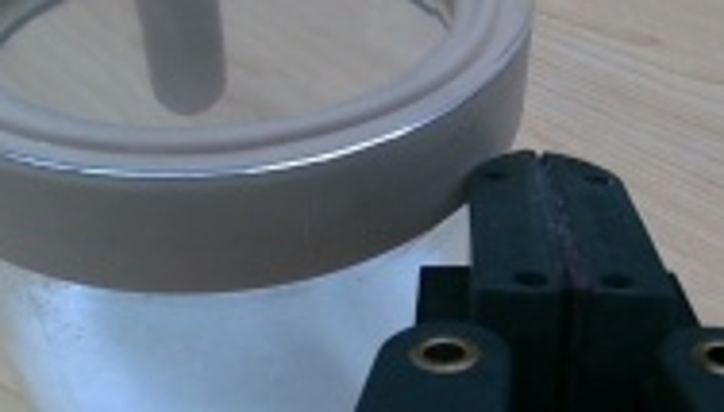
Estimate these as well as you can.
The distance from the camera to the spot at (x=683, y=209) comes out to 21 cm.
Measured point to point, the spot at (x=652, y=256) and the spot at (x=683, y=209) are 13 cm apart.
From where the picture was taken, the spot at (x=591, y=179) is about 11 cm away.
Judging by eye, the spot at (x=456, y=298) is 9 cm from the camera.
